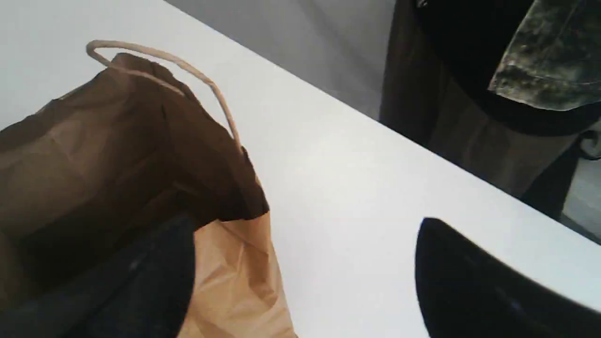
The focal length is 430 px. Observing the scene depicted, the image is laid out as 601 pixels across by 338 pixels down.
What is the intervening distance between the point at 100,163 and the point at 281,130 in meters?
0.288

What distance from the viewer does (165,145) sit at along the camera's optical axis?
41.9 centimetres

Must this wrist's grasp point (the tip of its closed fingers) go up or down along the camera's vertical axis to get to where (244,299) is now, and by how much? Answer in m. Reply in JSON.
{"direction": "down", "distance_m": 0.077}

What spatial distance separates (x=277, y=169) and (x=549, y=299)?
523 mm

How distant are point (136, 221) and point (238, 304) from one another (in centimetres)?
22.7

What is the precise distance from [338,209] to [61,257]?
31.6 centimetres

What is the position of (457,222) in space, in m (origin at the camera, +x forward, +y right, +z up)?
(0.554, 0.196, -0.100)

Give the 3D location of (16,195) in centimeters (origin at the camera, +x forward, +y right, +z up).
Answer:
(35.0, -23.5, -4.1)

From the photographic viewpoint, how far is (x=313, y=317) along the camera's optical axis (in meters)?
0.480

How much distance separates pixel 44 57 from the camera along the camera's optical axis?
0.706 meters

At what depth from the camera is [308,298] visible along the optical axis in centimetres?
49.2

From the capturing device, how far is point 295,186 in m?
0.578

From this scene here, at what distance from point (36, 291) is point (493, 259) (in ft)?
1.295

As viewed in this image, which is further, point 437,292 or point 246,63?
point 246,63

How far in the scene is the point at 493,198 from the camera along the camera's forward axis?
1.893 ft

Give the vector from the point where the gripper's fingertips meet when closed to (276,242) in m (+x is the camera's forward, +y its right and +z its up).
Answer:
(0.409, -0.036, -0.092)

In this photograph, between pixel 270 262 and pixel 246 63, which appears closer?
pixel 270 262

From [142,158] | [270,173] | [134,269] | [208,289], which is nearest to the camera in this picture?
[134,269]

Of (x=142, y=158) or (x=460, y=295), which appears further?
(x=142, y=158)

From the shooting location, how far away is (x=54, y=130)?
1.126 ft

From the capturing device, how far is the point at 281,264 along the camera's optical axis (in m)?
0.514

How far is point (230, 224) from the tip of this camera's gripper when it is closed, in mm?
178

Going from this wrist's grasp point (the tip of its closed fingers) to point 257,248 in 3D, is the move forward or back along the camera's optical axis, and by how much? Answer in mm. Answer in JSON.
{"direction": "forward", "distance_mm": 166}

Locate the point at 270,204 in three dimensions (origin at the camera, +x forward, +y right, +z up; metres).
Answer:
(0.561, -0.045, -0.079)

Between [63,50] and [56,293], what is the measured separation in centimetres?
75.8

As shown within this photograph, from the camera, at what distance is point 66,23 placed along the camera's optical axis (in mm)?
756

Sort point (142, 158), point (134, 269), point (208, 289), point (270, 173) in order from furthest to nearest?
point (270, 173), point (142, 158), point (208, 289), point (134, 269)
